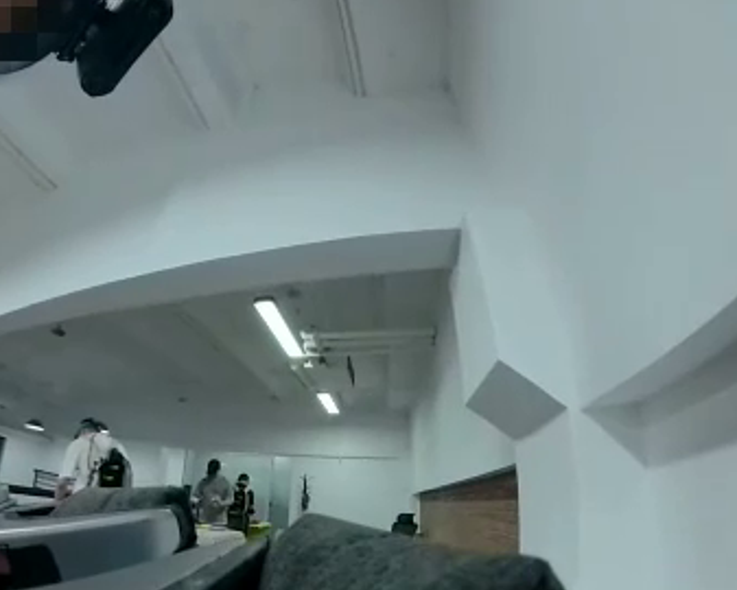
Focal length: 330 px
Estimate how far from the lens pixel x=556, y=457 is.
Answer:
It's 0.79 meters away.
What's the distance from my viewpoint to pixel x=38, y=278?
Answer:
Estimated at 1.52 meters.
is pixel x=429, y=108 more distant from the lens than pixel x=451, y=173
(yes/no)
Answer:
Yes
Measured from the camera, is pixel x=197, y=81 farther than pixel x=298, y=221? (yes/no)
Answer:
Yes
What depth would a depth sensor at the camera report for pixel x=506, y=501?
Answer:
The camera is 1.62 meters from pixel x=506, y=501.
How far is pixel x=451, y=173 away from pixel x=506, y=501?
Answer:
1.66 meters or so.
